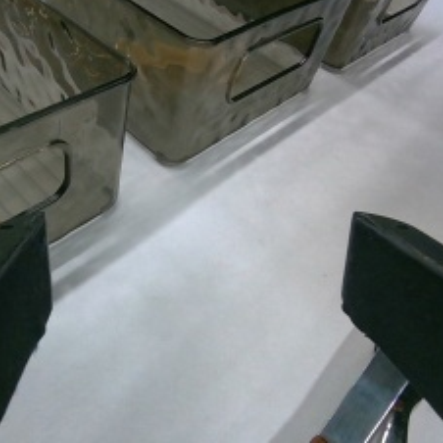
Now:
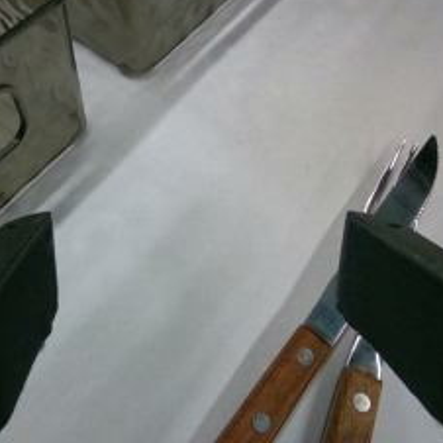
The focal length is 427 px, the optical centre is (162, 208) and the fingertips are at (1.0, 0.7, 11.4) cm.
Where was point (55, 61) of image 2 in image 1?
[104, 135]
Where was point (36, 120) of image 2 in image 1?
[75, 184]
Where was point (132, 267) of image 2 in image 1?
[139, 344]
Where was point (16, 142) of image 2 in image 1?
[54, 198]
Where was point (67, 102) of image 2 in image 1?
[104, 176]
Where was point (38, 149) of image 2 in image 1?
[67, 213]
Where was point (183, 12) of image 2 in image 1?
[222, 118]
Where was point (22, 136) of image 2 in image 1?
[62, 193]
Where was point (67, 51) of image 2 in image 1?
[121, 127]
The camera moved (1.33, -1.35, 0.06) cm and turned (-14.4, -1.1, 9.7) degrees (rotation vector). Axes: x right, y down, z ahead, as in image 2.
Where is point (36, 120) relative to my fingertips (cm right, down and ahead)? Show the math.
Match in image 1: (75, 184)
Lens distortion: small
With the camera's turn undone = (75, 184) rotated by (14.4, 1.1, -9.7) degrees = (68, 89)
Disparity in x = 68 - 36 = 32 px
Pixels from centre = 68 - 162 = -94 px
Depth = (focal length × move right - pixels from centre × move ahead) / disparity = (427 × 1.33 - (-94) × 0.06) / 32 = (567.91 - (-5.64)) / 32 = 573.55 / 32 = 17.9 cm
Right of the camera = (x - centre x) × depth / focal length = (36 - 162) × 17.9 / 427 = -5.3 cm
Down from the camera = (y - centre y) × depth / focal length = (120 - 208) × 17.9 / 427 = -3.7 cm
From the fingertips = (right, down, depth) - fingertips = (-5.3, -3.7, 17.9) - (1.0, 0.7, 11.4) = (-6.3, -4.4, 6.5) cm
Would the fingertips close on that exact spot? no
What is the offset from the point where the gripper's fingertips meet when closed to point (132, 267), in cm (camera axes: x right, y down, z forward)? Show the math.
Match in image 1: (139, 344)
Lens distortion: small
With the camera's turn undone = (139, 344) rotated by (14.4, 1.1, -9.7) degrees = (161, 234)
Disparity in y = 234 - 267 = -33 px
Pixels from centre = 234 - 208 = 26 px
Depth = (focal length × move down - pixels from centre × move ahead) / disparity = (427 × (-1.35) - 26 × 0.06) / (-33) = (-576.45 - 1.56) / (-33) = -578.01 / (-33) = 17.5 cm
Right of the camera = (x - centre x) × depth / focal length = (132 - 162) × 17.5 / 427 = -1.2 cm
Down from the camera = (y - centre y) × depth / focal length = (267 - 208) × 17.5 / 427 = 2.4 cm
From the fingertips = (right, down, depth) - fingertips = (-1.2, 2.4, 17.5) - (1.0, 0.7, 11.4) = (-2.2, 1.7, 6.1) cm
Would the fingertips close on that exact spot? no
